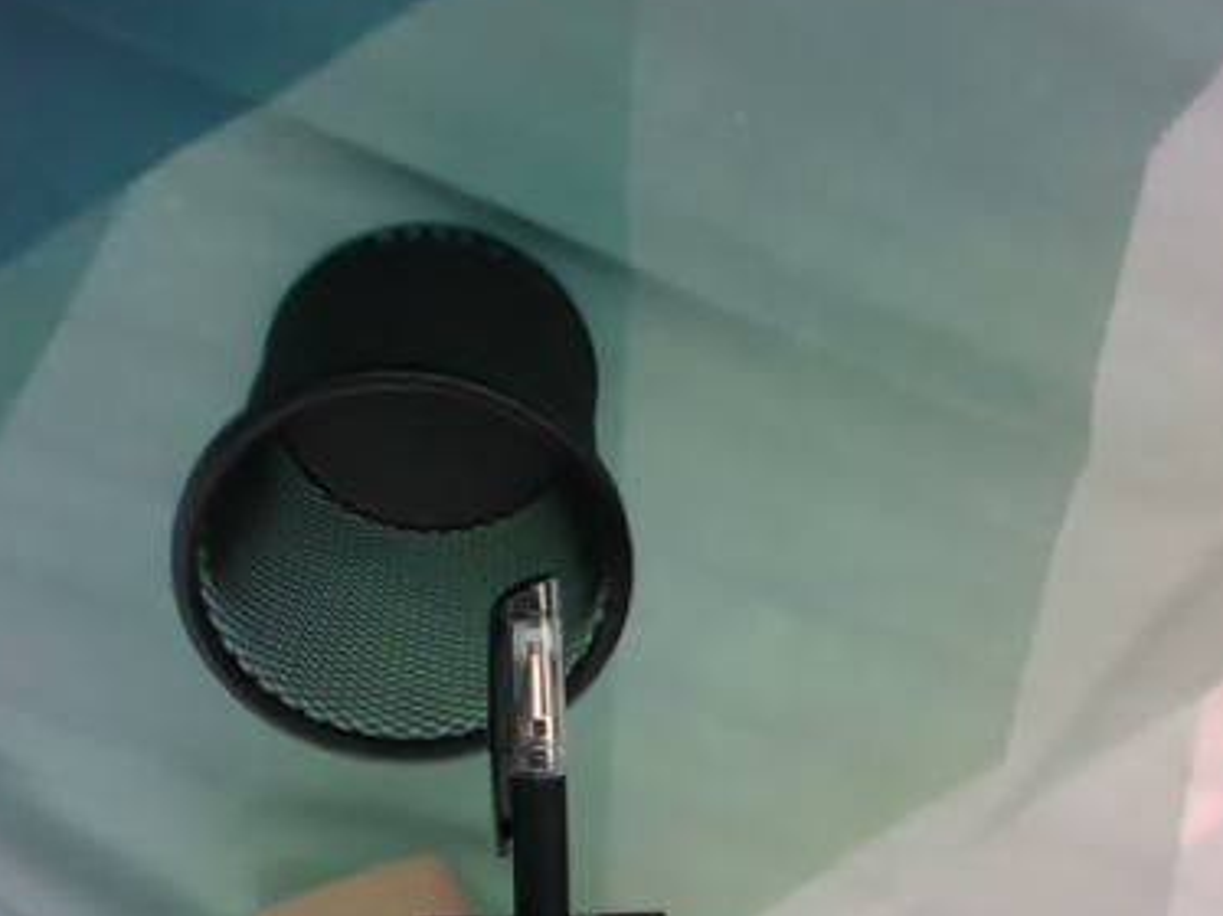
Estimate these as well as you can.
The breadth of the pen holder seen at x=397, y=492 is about 8.3 centimetres.
